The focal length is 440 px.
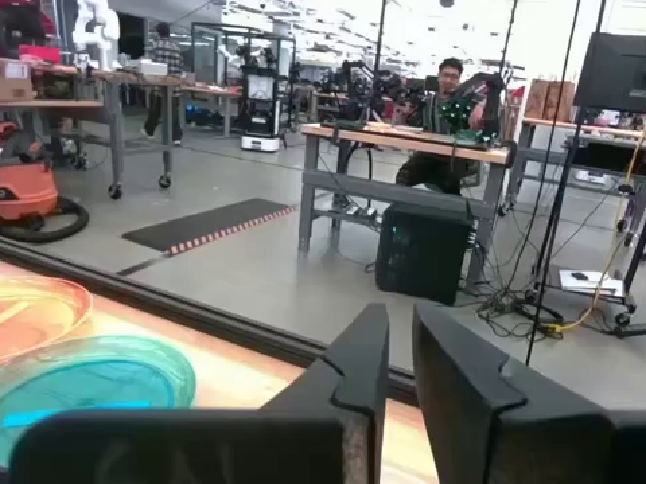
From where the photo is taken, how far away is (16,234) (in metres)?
2.775

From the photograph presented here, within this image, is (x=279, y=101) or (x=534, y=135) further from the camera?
(x=279, y=101)

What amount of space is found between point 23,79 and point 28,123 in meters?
0.277

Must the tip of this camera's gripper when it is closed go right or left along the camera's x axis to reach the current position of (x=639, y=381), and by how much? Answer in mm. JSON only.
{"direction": "right", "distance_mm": 1488}

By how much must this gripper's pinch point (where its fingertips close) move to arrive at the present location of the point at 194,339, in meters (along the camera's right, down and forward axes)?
(-0.141, 0.074, 0.320)

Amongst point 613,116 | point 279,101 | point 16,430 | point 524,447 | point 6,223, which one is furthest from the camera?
point 279,101

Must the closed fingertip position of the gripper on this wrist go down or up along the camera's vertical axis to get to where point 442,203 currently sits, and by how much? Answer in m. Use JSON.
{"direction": "up", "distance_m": 0.235}

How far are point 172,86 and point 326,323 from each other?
2905mm

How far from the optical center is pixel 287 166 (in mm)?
5483

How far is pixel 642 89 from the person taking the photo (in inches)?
82.96

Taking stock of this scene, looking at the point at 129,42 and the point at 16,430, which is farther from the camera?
the point at 129,42

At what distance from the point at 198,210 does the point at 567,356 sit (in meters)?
2.821

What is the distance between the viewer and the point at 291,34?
17.911 ft

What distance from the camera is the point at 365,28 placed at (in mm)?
5267

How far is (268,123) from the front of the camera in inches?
229.00

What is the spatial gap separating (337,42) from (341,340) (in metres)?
5.871

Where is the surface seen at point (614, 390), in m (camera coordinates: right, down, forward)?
(1.322, 0.675, 1.864)

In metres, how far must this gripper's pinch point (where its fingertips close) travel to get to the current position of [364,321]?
0.021

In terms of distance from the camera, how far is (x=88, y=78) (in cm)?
336.2

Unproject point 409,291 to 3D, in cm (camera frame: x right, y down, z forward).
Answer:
(52.0, 29.2, 255.9)

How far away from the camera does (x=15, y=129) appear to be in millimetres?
2901

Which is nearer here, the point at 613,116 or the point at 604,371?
the point at 604,371

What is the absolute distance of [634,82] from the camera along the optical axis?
83.66 inches

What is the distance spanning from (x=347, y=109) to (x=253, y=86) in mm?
3024

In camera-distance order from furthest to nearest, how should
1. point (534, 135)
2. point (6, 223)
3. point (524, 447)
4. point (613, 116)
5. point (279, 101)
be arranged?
1. point (279, 101)
2. point (534, 135)
3. point (6, 223)
4. point (613, 116)
5. point (524, 447)

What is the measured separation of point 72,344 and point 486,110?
2.874 meters

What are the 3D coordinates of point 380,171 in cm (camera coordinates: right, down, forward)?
(44.9, -54.6, 335.7)
